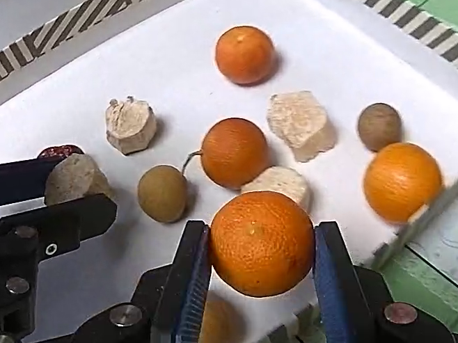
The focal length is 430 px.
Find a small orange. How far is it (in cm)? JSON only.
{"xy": [245, 51], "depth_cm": 21.9}
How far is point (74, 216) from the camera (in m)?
0.15
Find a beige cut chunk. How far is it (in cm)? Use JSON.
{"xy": [295, 117], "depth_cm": 19.7}
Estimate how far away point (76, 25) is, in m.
0.25
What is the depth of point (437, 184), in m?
0.16
